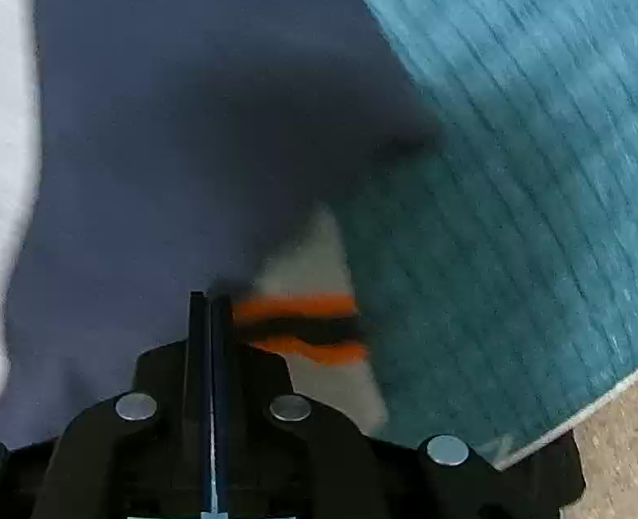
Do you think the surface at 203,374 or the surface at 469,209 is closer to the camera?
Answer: The surface at 203,374.
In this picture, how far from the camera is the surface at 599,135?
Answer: 6 inches.
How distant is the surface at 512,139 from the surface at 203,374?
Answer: 5 inches.
